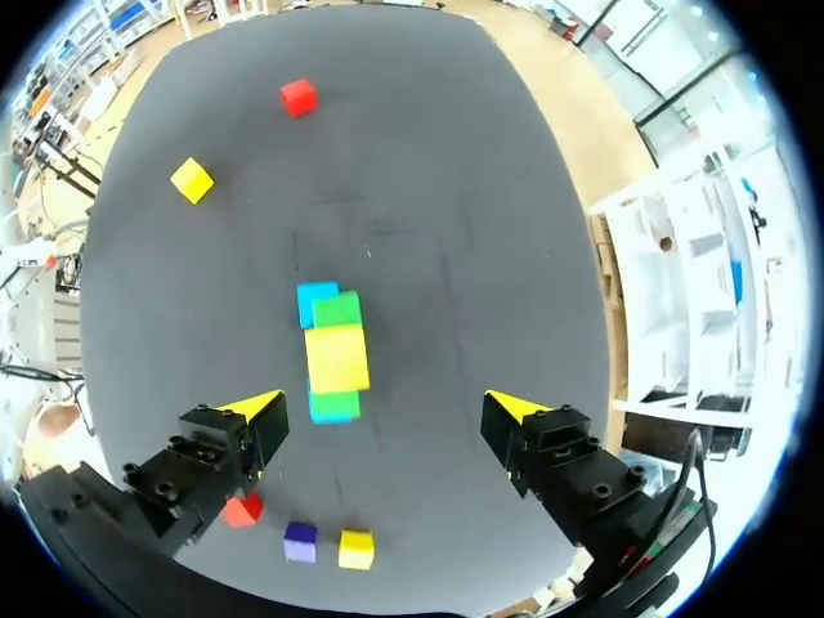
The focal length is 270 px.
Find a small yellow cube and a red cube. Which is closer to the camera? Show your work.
Small yellow cube: pixel (336, 348), depth: about 13.3 cm
Red cube: pixel (299, 95), depth: about 21.4 cm
Comparison: 13.3 < 21.4
Closer: small yellow cube
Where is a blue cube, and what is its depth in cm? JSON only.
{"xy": [318, 290], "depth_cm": 19.3}
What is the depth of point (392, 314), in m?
0.23
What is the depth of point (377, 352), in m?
0.22
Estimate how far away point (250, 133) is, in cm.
22.8
